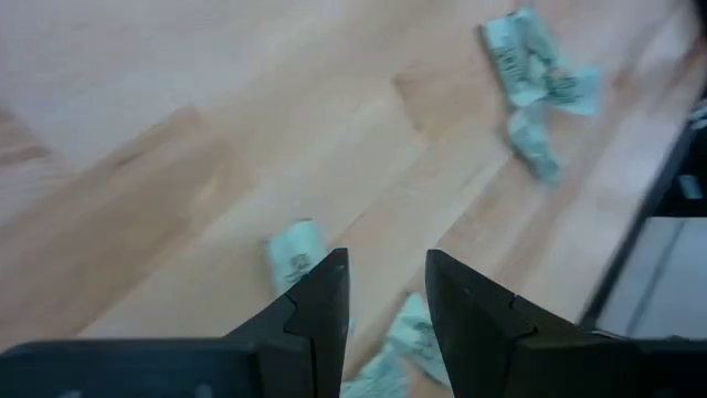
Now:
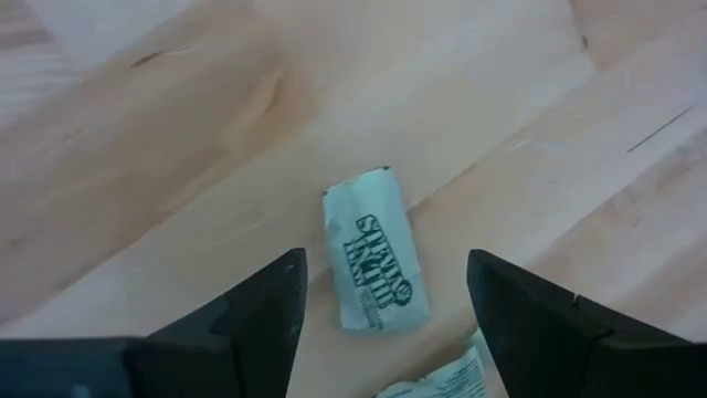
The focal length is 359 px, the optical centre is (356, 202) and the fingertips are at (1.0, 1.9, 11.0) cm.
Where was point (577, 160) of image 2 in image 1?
[429, 200]
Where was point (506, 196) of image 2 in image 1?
[389, 229]
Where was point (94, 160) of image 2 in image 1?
[84, 238]
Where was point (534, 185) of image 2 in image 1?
[405, 219]
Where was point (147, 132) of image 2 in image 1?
[127, 212]
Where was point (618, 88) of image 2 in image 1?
[445, 152]
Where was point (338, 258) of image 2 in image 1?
[282, 288]
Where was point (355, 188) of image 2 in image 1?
[289, 235]
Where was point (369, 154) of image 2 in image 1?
[295, 211]
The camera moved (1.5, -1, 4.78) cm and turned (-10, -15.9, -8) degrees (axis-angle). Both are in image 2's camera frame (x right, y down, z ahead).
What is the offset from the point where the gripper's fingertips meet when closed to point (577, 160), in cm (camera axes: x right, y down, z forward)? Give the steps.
Same point in image 1: (429, 200)
Lens distortion: small
With the camera's turn undone = (429, 200) rotated by (10, 15.9, 8) degrees = (548, 152)
Shift in x = 548 - 577 = -29 px
Pixels from centre = 548 - 356 = 192 px
Depth = (focal length · move right - pixels from centre · move ahead) / shift = (359 · 1.5 - 192 · 4.78) / (-29) = (538.5 - 917.76) / (-29) = -379.26 / (-29) = 13.1 cm
Right of the camera = (x - centre x) · depth / focal length = (577 - 356) · 13.1 / 359 = 8.1 cm
Down from the camera = (y - centre y) · depth / focal length = (160 - 202) · 13.1 / 359 = -1.5 cm
Offset = (right, down, depth) - fingertips = (8.1, -1.5, 13.1) - (1.0, 1.9, 11.0) = (7.1, -3.4, 2.1) cm
Would the fingertips close on that exact spot? no
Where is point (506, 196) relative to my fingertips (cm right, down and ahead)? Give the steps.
Same point in image 1: (389, 229)
Lens distortion: small
With the camera's turn undone = (389, 229) rotated by (10, 15.9, 8) degrees = (495, 178)
Shift in y = 178 - 196 = -18 px
Pixels from centre = 178 - 202 = -24 px
Depth = (focal length · move down - pixels from centre · move ahead) / shift = (359 · (-1) - (-24) · 4.78) / (-18) = (-359 - (-114.72)) / (-18) = -244.28 / (-18) = 13.6 cm
Right of the camera = (x - centre x) · depth / focal length = (506 - 356) · 13.6 / 359 = 5.7 cm
Down from the camera = (y - centre y) · depth / focal length = (196 - 202) · 13.6 / 359 = -0.2 cm
Offset = (right, down, depth) - fingertips = (5.7, -0.2, 13.6) - (1.0, 1.9, 11.0) = (4.7, -2.1, 2.6) cm
Would the fingertips close on that exact spot? no
